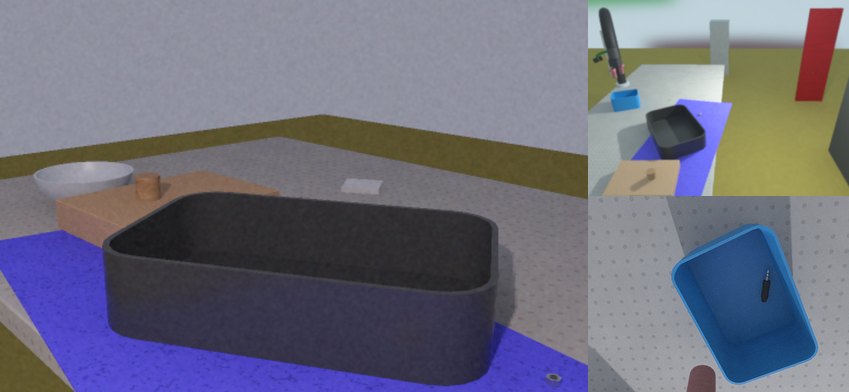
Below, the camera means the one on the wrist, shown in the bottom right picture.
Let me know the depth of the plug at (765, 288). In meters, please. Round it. 0.27
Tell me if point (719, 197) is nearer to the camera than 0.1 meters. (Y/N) N
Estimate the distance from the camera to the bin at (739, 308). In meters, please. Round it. 0.29
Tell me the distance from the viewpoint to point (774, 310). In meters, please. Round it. 0.29
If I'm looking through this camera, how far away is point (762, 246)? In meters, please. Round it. 0.27
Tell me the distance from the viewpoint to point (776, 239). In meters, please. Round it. 0.19
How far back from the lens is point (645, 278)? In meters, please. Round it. 0.29
